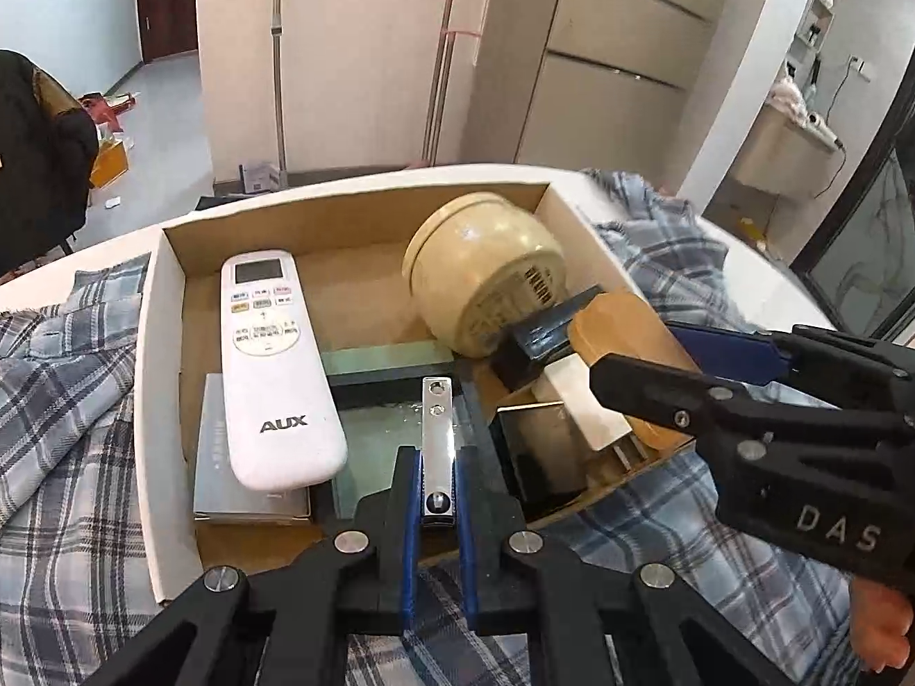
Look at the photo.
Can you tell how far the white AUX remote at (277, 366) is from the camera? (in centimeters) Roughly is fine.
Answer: 16 centimeters.
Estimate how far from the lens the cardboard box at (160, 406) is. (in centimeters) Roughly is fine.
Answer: 15 centimeters.
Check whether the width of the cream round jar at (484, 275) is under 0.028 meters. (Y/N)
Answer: N.
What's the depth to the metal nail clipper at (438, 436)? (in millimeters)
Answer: 124 millimeters.
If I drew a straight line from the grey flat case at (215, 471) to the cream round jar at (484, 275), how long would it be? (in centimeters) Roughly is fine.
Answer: 13 centimeters.
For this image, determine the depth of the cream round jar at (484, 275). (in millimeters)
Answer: 167 millimeters.
